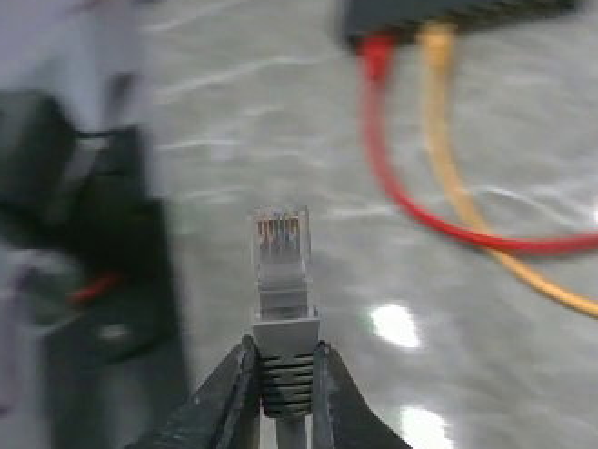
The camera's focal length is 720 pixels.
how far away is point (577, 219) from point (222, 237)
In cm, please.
23.5 cm
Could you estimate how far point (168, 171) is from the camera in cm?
55.8 cm
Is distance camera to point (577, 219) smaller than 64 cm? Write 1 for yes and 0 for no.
1
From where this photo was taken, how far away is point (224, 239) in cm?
49.9 cm
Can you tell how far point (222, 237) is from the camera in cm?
50.0 cm
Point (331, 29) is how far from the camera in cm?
53.8 cm
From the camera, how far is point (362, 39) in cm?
49.8 cm
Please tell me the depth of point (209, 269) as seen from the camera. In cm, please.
49.3 cm
